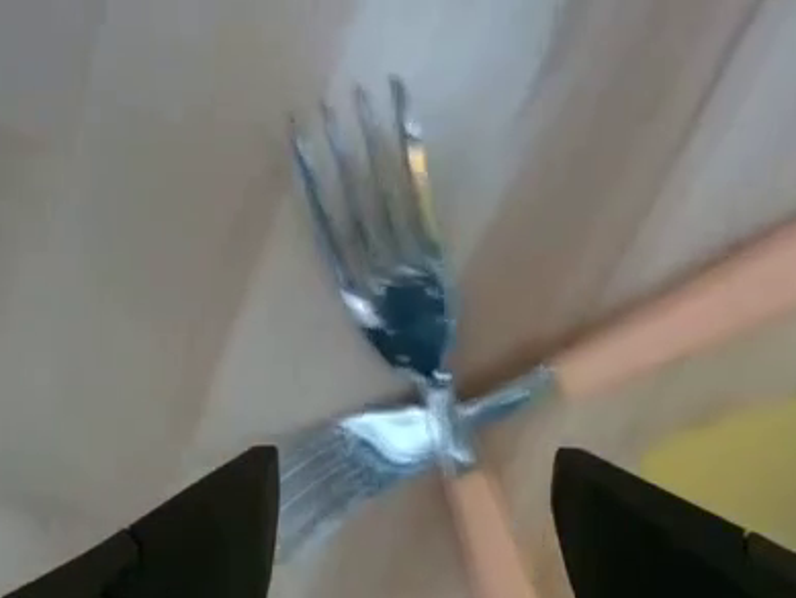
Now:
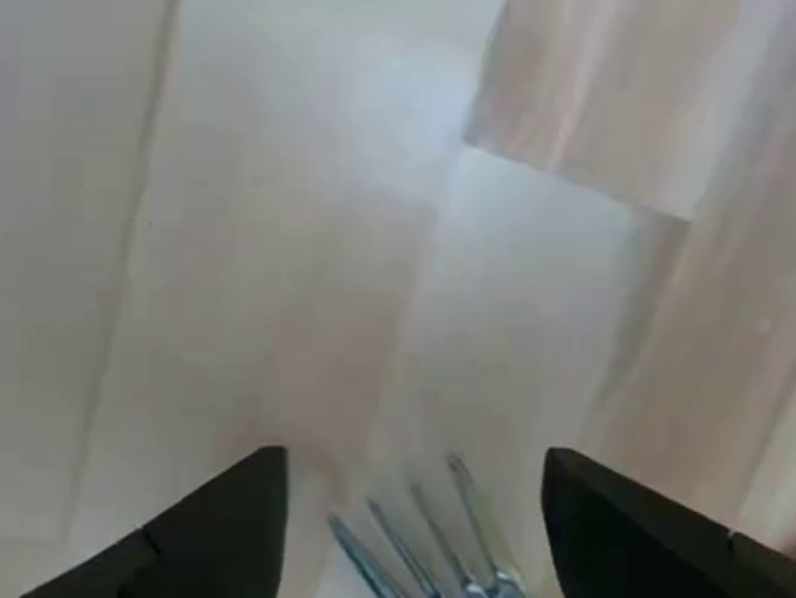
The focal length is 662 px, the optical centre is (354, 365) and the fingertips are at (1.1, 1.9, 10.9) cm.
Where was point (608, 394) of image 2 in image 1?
[545, 78]
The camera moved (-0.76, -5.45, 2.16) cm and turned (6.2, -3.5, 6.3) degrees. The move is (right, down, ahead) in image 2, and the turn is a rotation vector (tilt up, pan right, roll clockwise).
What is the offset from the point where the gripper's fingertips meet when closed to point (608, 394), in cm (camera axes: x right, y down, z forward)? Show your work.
Same point in image 1: (545, 78)
Lens distortion: small
With the camera's turn undone = (545, 78) rotated by (-6.2, 3.5, -6.3) degrees = (552, 135)
Parallax in y = 135 - 394 = -259 px
Pixels from centre = 135 - 365 = -230 px
Depth = (focal length × move down - pixels from centre × move ahead) / parallax = (662 × (-5.45) - (-230) × 2.16) / (-259) = (-3607.9 - (-496.8)) / (-259) = -3111.1 / (-259) = 12.0 cm
Right of the camera = (x - centre x) × depth / focal length = (608 - 354) × 12.0 / 662 = 4.6 cm
Down from the camera = (y - centre y) × depth / focal length = (394 - 365) × 12.0 / 662 = 0.5 cm
From the fingertips = (right, down, depth) - fingertips = (4.6, 0.5, 12.0) - (1.1, 1.9, 10.9) = (3.5, -1.4, 1.1) cm
Between the fingers? maybe
